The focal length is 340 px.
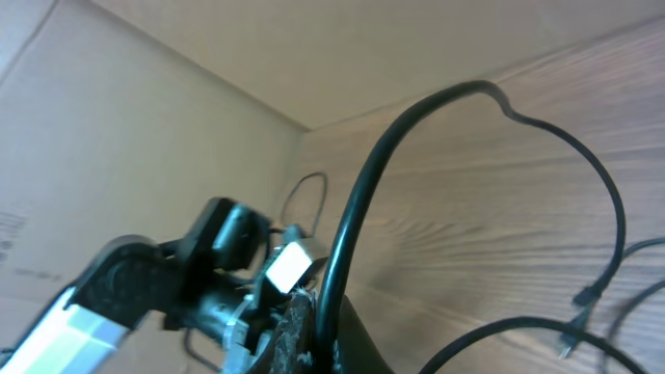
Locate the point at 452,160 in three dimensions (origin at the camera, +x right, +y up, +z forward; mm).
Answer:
(196, 39, 536)

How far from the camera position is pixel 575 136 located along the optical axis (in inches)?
15.72

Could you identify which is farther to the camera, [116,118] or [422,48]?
[116,118]

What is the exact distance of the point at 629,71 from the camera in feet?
1.245

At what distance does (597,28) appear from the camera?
0.406 m

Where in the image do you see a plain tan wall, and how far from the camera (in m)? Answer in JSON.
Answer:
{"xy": [155, 114], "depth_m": 0.823}

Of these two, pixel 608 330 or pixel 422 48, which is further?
pixel 422 48

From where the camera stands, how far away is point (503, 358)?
373 millimetres

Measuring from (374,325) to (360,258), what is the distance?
126 millimetres

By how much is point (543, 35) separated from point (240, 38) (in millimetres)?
533

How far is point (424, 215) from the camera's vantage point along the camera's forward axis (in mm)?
541

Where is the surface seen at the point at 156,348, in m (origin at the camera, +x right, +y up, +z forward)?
(-0.410, -0.387, 0.792)

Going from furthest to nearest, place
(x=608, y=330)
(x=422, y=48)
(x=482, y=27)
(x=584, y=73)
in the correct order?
(x=422, y=48) → (x=482, y=27) → (x=584, y=73) → (x=608, y=330)

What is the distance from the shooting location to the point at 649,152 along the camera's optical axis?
0.336m

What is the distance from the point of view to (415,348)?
465 millimetres

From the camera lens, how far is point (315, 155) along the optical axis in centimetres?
93.2

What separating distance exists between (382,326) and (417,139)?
0.330 meters

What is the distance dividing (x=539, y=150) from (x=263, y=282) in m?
0.378
